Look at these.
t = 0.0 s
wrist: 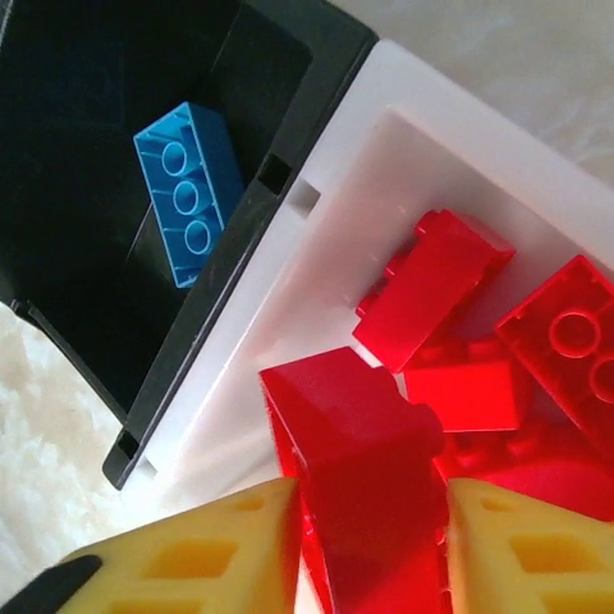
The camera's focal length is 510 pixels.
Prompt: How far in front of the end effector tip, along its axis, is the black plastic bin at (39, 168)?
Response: Estimated 118 millimetres.

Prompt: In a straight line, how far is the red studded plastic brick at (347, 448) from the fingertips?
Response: I estimate 19 millimetres.

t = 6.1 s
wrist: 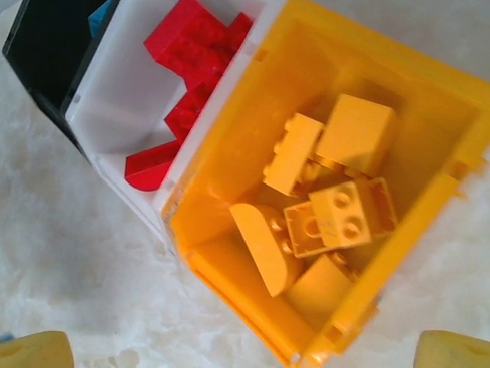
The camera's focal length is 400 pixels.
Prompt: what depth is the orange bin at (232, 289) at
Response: It's 247 millimetres away.

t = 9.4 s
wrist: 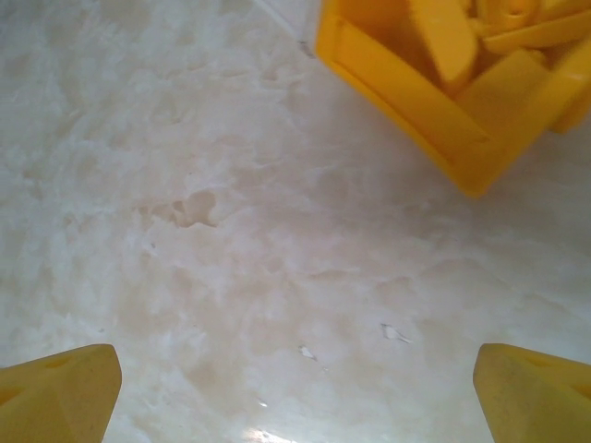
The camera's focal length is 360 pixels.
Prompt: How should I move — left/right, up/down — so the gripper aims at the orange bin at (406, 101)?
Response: Translate 52 millimetres right and 51 millimetres up.

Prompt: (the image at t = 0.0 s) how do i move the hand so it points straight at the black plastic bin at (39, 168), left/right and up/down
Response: The move is 121 millimetres left and 41 millimetres up.

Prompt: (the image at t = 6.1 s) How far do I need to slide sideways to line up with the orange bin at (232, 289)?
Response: 6 millimetres left.

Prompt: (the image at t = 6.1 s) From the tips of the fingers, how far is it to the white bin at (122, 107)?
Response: The white bin at (122, 107) is 258 millimetres away.

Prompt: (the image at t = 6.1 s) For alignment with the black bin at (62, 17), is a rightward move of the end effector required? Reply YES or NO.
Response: NO

